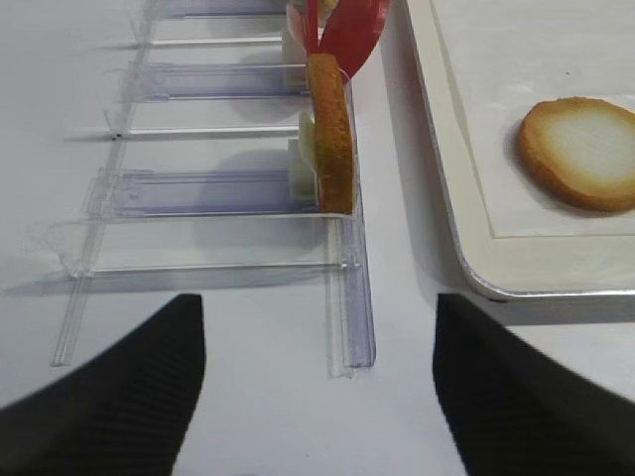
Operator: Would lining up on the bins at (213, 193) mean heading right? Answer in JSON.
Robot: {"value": false}
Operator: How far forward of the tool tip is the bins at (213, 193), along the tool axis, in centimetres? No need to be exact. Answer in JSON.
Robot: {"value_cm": 22}
